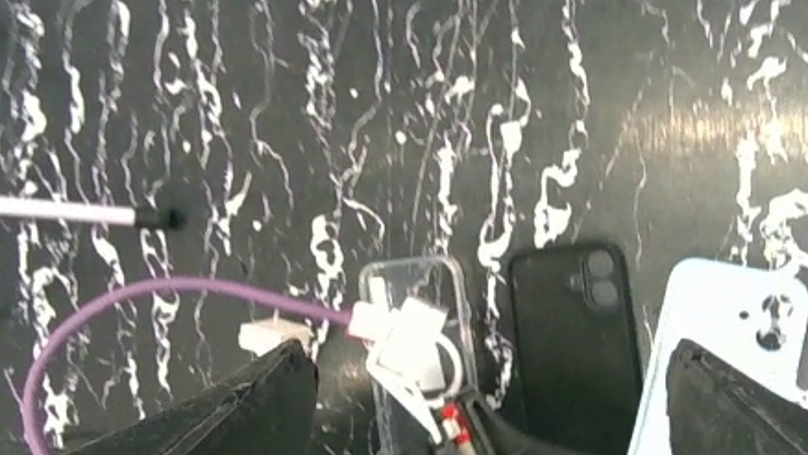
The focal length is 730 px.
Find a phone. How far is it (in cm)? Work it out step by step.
Location: (579, 368)
Edges: (516, 361), (637, 350)
Span in the image = sqrt((637 - 516)^2 + (361 - 350)^2) = 121 px
Actual span ≈ 7.9 cm
Distance from the camera = focal length * actual span / span in the image = 730 * 7.9 / 121 = 47.7 cm
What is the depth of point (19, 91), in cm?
62.5
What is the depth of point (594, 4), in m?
0.442
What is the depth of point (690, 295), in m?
0.430
